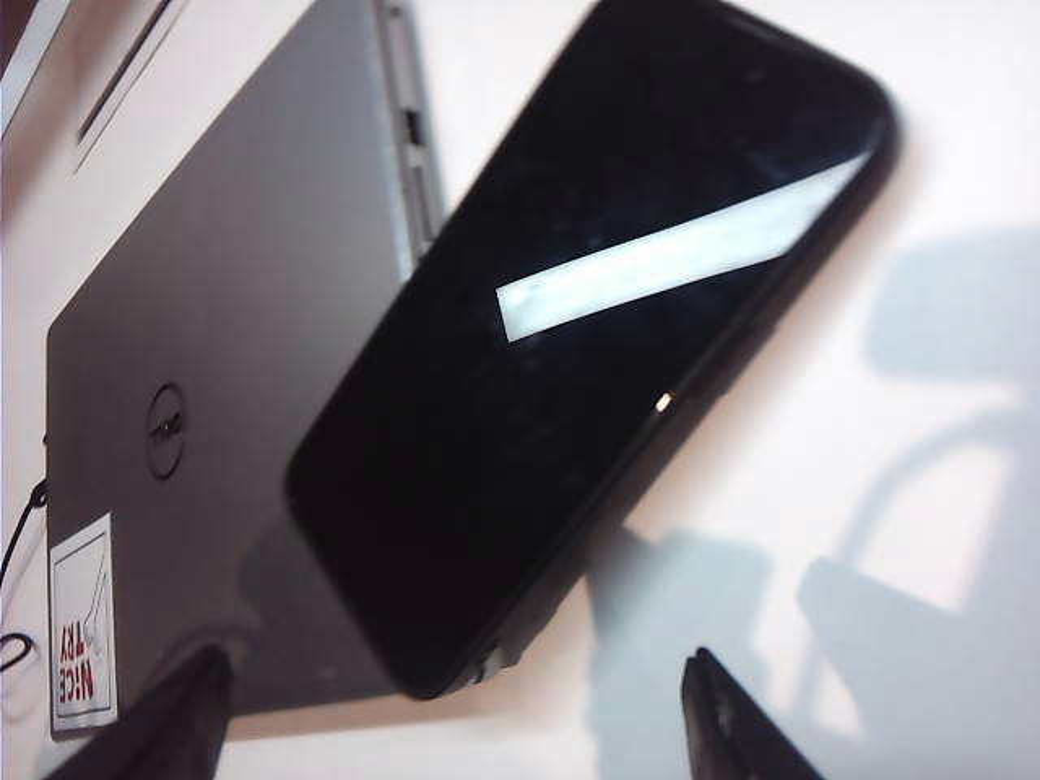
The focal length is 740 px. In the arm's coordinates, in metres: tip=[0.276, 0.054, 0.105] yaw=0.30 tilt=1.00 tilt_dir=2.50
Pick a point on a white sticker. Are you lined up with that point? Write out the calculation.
White sticker: at (85, 697)
Going straight down, the gripper lands at: (743, 628)
Gap right in the picture: about -0.328 m
Gap up in the picture: about -0.063 m
Picture right, in the arm's axes = (cos(yaw), sin(yaw)) = (cos(0.30), sin(0.30)) = (0.955, 0.296)
Picture up, in the arm's axes = (-sin(yaw), cos(yaw)) = (-0.296, 0.955)
Move = gap right * picture right + gap up * picture up = -0.328 * (0.955, 0.296) + (-0.063) * (-0.296, 0.955) = (-0.295, -0.157) m
New position = tip + move = (0.276, 0.054) + (-0.295, -0.157) = (-0.019, -0.103) m
Length of the move = sqrt((-0.295)^2 + (-0.157)^2) = 0.334 m
Lined up (within 0.02 m)? 0.334 >= 0.02, so no
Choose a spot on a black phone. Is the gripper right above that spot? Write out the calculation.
Black phone: at (691, 155)
Going straight down, the gripper lands at: (743, 628)
Gap right in the picture: about 0.000 m
Gap up in the picture: about 0.098 m
Picture right, in the arm's axes = (cos(yaw), sin(yaw)) = (cos(0.30), sin(0.30)) = (0.955, 0.296)
Picture up, in the arm's axes = (-sin(yaw), cos(yaw)) = (-0.296, 0.955)
Move = gap right * picture right + gap up * picture up = 0.000 * (0.955, 0.296) + 0.098 * (-0.296, 0.955) = (-0.029, 0.094) m
New position = tip + move = (0.276, 0.054) + (-0.029, 0.094) = (0.247, 0.148) m
Length of the move = sqrt((-0.029)^2 + 0.094^2) = 0.098 m
Lined up (within 0.02 m)? 0.098 >= 0.02, so no
